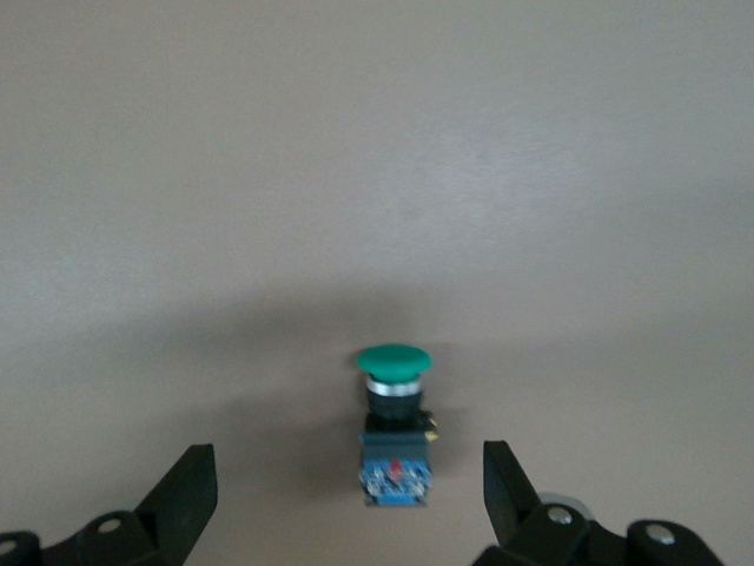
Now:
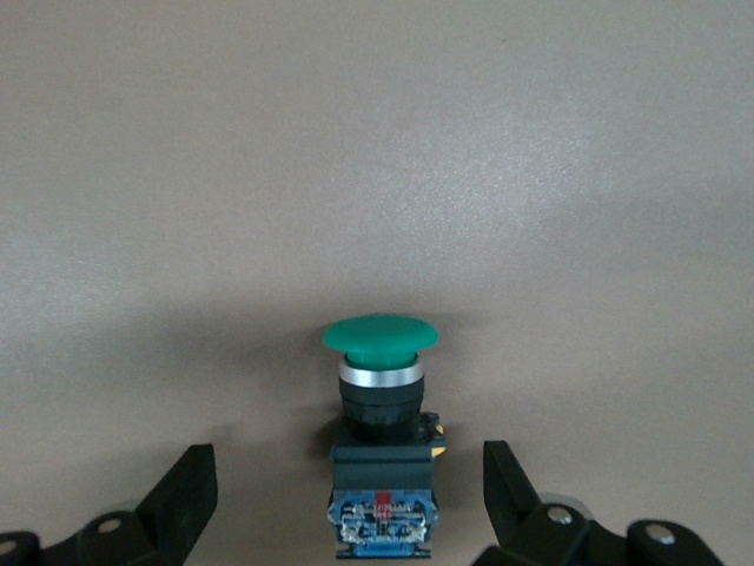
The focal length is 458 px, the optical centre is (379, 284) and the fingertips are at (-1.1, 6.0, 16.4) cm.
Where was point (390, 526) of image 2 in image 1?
[401, 485]
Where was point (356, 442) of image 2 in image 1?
[378, 431]
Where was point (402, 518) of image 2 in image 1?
[408, 480]
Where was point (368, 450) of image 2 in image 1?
[385, 436]
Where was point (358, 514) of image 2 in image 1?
[380, 477]
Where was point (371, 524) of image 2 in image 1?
[388, 484]
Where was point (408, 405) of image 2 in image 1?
[412, 407]
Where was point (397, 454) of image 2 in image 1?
[405, 439]
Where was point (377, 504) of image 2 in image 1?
[392, 470]
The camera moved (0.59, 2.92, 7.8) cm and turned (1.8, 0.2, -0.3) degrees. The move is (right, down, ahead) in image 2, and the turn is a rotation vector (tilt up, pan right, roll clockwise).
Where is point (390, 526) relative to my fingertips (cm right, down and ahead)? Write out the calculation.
In image 1: (401, 485)
Lens distortion: small
Corrected for the turn = (401, 485) rotated by (-1.8, -0.2, 0.3) degrees = (399, 502)
Disparity in y = 502 − 526 = -24 px
Pixels from centre = 502 − 284 = 218 px
Depth = (focal length × move down − pixels from centre × move ahead) / disparity = (458 × 2.92 − 218 × 7.8) / (-24) = (1337.36 − 1700.4) / (-24) = -363.04 / (-24) = 15.1 cm
Right of the camera = (x − centre x) × depth / focal length = (390 − 379) × 15.1 / 458 = 0.4 cm
Down from the camera = (y − centre y) × depth / focal length = (526 − 284) × 15.1 / 458 = 8.0 cm
Offset = (right, down, depth) − fingertips = (0.4, 8.0, 15.1) − (-1.1, 6.0, 16.4) = (1.5, 2.0, -1.3) cm
Between the fingers? no
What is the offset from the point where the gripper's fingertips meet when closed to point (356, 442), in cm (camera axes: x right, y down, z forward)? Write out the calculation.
In image 1: (378, 431)
Lens distortion: small
Corrected for the turn = (378, 431) rotated by (-1.8, -0.2, 0.3) degrees = (376, 447)
Disparity in x = 376 − 356 = 20 px
Pixels from centre = 376 − 379 = -3 px
Depth = (focal length × move right − pixels from centre × move ahead) / disparity = (458 × 0.59 − (-3) × 7.8) / 20 = (270.22 − (-23.4)) / 20 = 293.62 / 20 = 14.7 cm
Right of the camera = (x − centre x) × depth / focal length = (356 − 379) × 14.7 / 458 = -0.7 cm
Down from the camera = (y − centre y) × depth / focal length = (442 − 284) × 14.7 / 458 = 5.1 cm
Offset = (right, down, depth) − fingertips = (-0.7, 5.1, 14.7) − (-1.1, 6.0, 16.4) = (0.4, -0.9, -1.7) cm
Between the fingers? maybe
